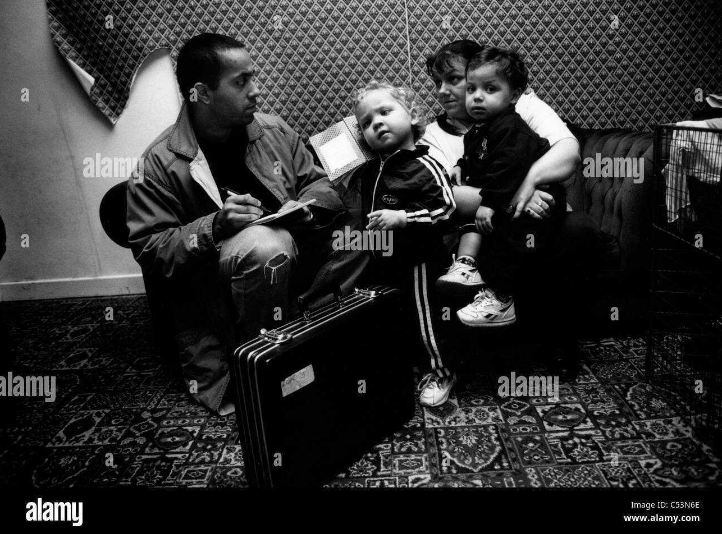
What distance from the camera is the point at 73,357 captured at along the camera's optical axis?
2.62 meters

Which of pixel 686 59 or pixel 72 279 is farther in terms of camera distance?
pixel 72 279

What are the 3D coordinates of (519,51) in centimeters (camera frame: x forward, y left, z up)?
(282, -75, 102)

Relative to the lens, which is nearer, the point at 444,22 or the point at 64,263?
the point at 444,22

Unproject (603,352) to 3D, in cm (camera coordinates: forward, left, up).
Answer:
(231, -94, -33)

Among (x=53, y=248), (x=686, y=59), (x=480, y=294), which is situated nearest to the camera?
(x=480, y=294)

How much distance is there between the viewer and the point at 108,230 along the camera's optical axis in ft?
8.05

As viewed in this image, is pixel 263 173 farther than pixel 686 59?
No

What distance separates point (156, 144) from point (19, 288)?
184cm

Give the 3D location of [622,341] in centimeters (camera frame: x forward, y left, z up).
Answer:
(239, -105, -30)

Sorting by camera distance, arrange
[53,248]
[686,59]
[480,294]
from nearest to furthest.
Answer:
[480,294], [686,59], [53,248]

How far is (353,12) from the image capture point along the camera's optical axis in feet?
9.19

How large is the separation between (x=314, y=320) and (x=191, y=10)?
1955 mm

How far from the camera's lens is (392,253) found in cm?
199

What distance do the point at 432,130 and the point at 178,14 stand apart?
1.38m

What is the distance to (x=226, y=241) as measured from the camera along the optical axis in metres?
1.95

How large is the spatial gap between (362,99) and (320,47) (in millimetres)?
947

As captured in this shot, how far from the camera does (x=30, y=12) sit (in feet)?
9.78

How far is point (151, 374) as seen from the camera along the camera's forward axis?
7.95ft

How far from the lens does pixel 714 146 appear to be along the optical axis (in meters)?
1.95

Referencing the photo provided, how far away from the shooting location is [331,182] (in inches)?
88.1

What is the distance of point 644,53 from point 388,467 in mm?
2280
